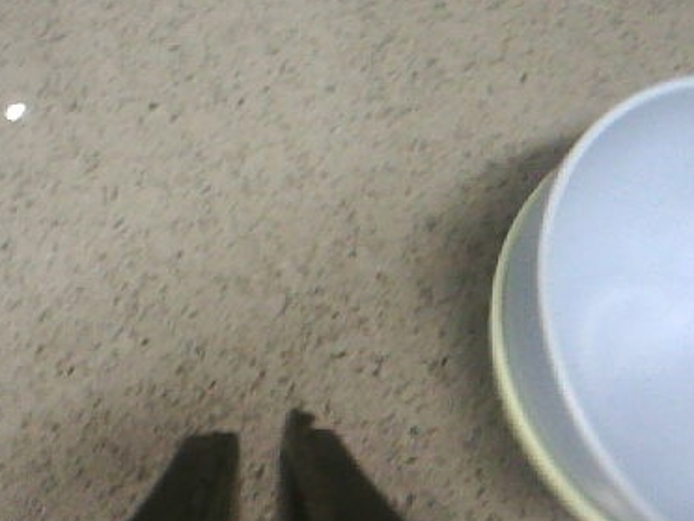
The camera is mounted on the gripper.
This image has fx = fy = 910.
Is the surface at x=577, y=12 located more distant from the camera compared to the surface at x=180, y=484? (Y/N)
Y

Is the surface at x=254, y=387 located more distant from the camera compared to the surface at x=377, y=38? (Y/N)
N

Tell me the distance between the camera and the surface at x=262, y=198.
0.315 meters

depth from camera for the surface at x=625, y=383
0.298 meters

